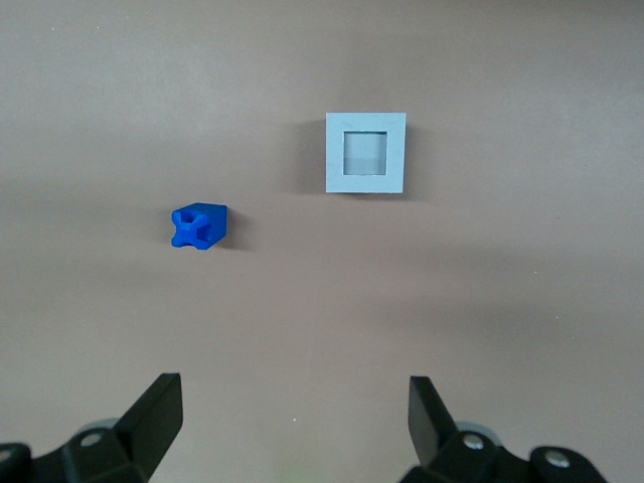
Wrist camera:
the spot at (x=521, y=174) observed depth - 0.52 meters
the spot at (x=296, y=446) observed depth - 0.63 meters
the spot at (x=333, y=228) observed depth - 0.55 meters
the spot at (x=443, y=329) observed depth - 0.57 meters
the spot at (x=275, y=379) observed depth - 0.60 meters
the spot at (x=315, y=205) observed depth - 0.54 meters
